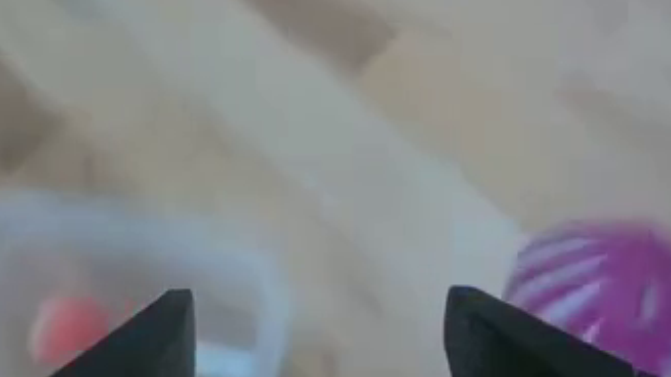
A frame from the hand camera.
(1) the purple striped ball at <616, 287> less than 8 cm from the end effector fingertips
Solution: No
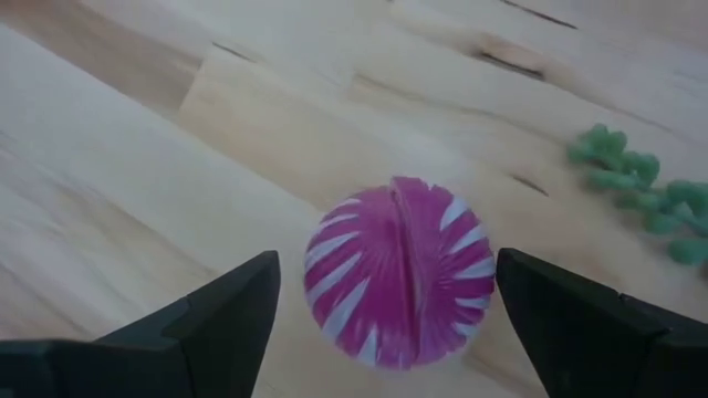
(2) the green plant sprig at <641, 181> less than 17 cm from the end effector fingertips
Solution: Yes
